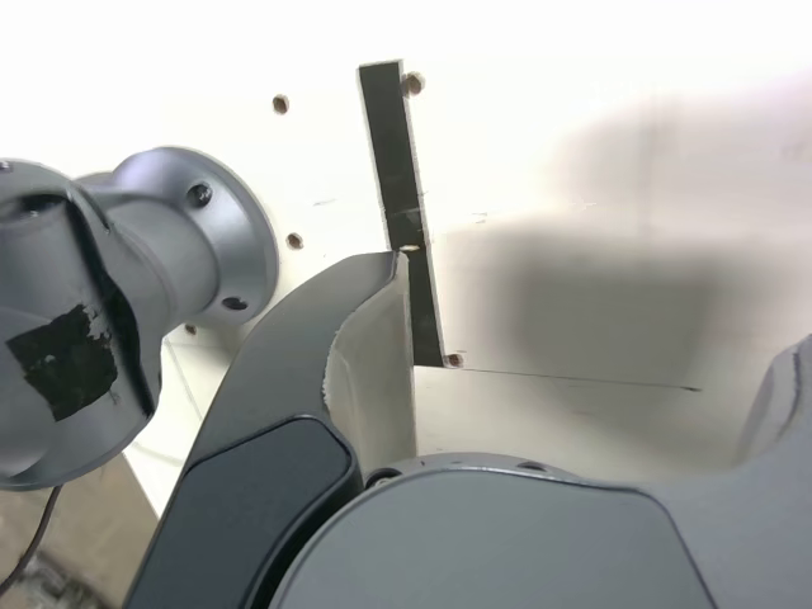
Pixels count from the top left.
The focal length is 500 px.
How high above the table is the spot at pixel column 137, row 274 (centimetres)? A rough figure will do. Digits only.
7
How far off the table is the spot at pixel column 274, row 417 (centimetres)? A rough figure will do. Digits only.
17
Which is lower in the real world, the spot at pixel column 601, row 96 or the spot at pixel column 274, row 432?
spot at pixel column 601, row 96
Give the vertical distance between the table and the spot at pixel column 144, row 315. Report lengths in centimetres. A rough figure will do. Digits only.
8
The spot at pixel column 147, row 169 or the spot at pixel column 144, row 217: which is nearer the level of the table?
spot at pixel column 147, row 169
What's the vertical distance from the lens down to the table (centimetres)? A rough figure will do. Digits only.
21
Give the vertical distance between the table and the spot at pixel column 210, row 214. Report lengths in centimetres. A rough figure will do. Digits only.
2
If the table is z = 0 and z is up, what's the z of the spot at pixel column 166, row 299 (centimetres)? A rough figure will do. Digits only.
6
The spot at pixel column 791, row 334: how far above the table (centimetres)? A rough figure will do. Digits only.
0
